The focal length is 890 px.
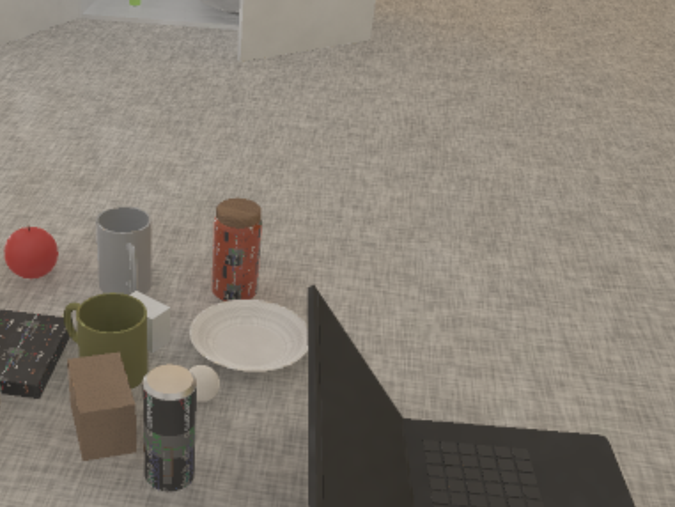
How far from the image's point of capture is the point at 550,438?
103.2cm

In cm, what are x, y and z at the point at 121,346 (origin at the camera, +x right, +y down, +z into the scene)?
(-24.6, 10.6, 98.9)

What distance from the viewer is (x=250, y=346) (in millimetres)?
1123

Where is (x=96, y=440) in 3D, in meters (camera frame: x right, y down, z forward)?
(-0.254, 0.198, 0.911)

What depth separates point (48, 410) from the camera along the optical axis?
980 millimetres

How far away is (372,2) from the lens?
7.055 feet

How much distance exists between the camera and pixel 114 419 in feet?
2.97

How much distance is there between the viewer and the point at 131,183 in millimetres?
1476

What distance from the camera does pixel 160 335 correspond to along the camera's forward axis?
1.09m

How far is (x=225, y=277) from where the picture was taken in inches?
46.47

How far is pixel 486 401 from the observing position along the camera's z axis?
1093mm

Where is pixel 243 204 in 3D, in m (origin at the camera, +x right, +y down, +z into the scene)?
(-0.124, -0.064, 1.170)
